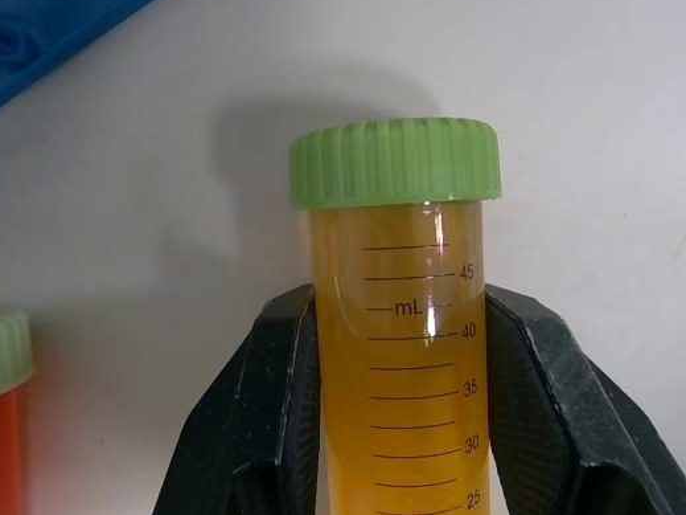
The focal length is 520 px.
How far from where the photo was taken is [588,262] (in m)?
0.107

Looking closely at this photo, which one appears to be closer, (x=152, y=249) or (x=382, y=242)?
(x=382, y=242)

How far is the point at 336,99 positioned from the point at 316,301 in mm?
42

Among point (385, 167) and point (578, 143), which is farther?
point (578, 143)

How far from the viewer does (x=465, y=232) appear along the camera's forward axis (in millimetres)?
88

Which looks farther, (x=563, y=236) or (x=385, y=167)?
(x=563, y=236)

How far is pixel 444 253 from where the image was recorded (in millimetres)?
86

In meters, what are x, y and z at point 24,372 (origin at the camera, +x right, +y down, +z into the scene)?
(-0.064, 0.023, 0.105)

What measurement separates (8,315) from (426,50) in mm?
101

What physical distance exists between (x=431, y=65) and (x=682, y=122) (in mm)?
53

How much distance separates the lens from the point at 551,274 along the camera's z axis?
0.350ft

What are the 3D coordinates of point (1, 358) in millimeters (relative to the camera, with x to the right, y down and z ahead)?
(-65, 19, 100)

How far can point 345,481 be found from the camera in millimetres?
94

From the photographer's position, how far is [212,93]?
10.9 cm

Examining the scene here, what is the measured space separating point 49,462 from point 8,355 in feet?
0.104

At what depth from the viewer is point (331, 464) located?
0.322 feet

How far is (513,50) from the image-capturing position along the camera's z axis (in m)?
0.106

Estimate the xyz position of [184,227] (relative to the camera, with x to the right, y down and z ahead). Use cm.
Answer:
(-3.4, -0.7, 11.1)

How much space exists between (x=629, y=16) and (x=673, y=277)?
0.179ft

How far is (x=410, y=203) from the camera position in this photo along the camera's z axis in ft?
0.266

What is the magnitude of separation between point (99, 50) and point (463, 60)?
0.252ft
